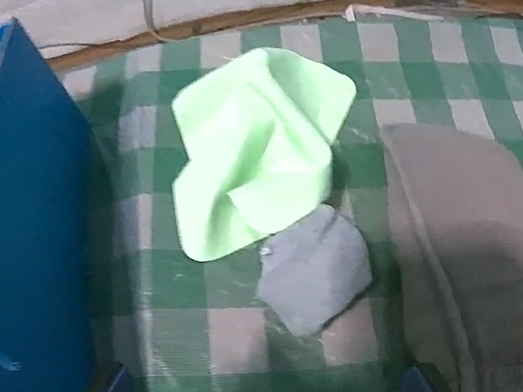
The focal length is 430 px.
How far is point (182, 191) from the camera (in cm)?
23.4
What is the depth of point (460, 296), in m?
0.186
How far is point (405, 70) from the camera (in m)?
0.283
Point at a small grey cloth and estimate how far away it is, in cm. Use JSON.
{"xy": [314, 273], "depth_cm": 20.0}
